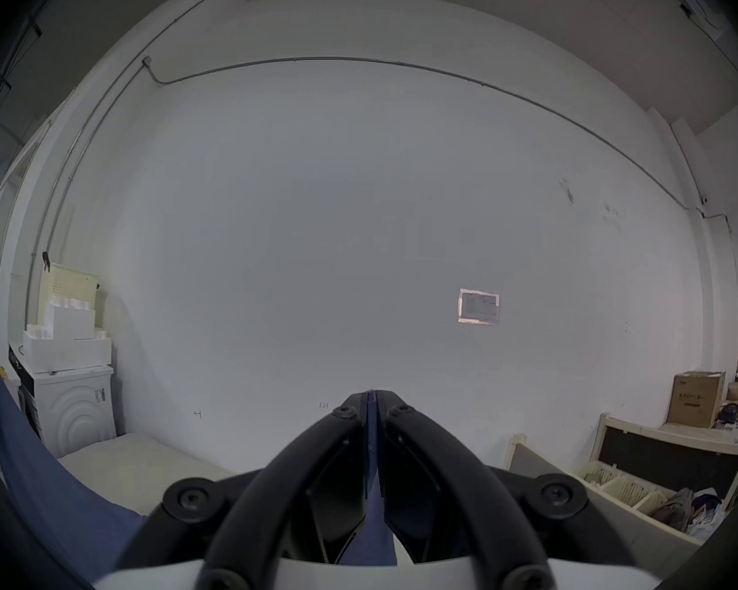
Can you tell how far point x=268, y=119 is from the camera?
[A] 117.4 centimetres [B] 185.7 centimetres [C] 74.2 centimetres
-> [A]
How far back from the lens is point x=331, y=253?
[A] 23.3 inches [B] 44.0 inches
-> [B]
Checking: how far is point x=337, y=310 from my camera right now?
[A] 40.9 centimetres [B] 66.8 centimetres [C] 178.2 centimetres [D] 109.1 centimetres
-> [D]
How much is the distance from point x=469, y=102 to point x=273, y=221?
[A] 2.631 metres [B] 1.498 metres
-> [B]
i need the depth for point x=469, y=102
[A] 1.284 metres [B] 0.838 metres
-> [A]
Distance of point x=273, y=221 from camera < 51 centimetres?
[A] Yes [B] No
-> [B]
